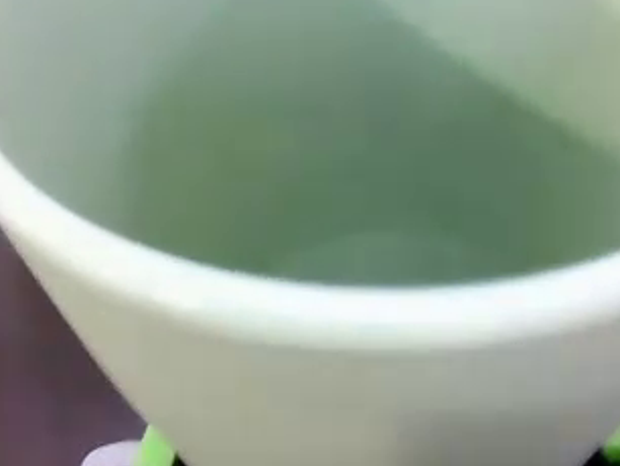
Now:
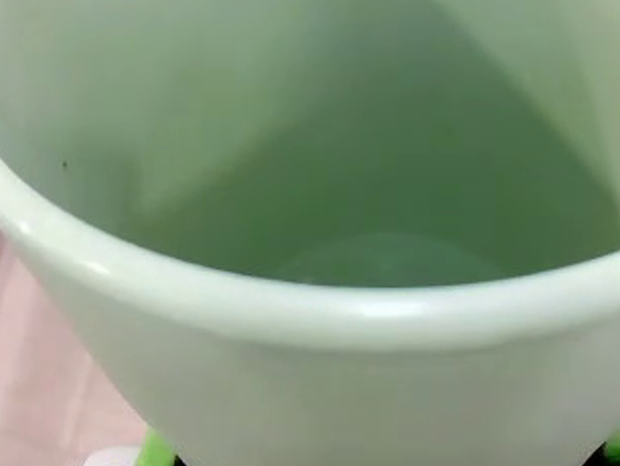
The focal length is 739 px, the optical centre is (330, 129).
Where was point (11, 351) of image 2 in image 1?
out of view
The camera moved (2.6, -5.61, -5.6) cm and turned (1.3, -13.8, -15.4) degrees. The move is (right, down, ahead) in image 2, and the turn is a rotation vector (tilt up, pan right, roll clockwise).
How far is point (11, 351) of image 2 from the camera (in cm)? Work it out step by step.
Match in image 1: out of view, so can't triangulate
Depth by eye ~ 39.5 cm
